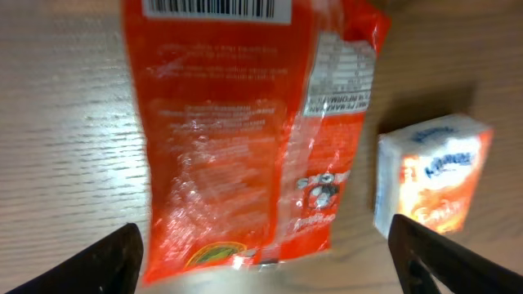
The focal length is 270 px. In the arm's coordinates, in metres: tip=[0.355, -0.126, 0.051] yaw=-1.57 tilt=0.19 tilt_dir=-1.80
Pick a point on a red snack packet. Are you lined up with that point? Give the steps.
Red snack packet: at (253, 68)
Where the gripper would land: (242, 173)
Offset right in the image ≈ 0.006 m
Offset up in the image ≈ 0.052 m
Image right, in the arm's axes = (cos(yaw), sin(yaw)) = (cos(-1.57), sin(-1.57)) = (0.001, -1.000)
Image up, in the arm's axes = (-sin(yaw), cos(yaw)) = (1.000, 0.001)
Move = offset right * image right + offset up * image up = 0.006 * (0.001, -1.000) + 0.052 * (1.000, 0.001) = (0.052, -0.006) m
Goal = tip + move = (0.355, -0.126) + (0.052, -0.006) = (0.407, -0.132) m
Distance to move = sqrt(0.052^2 + (-0.006)^2) = 0.052 m
Lined up (within 0.02 m)? 0.052 >= 0.02, so no
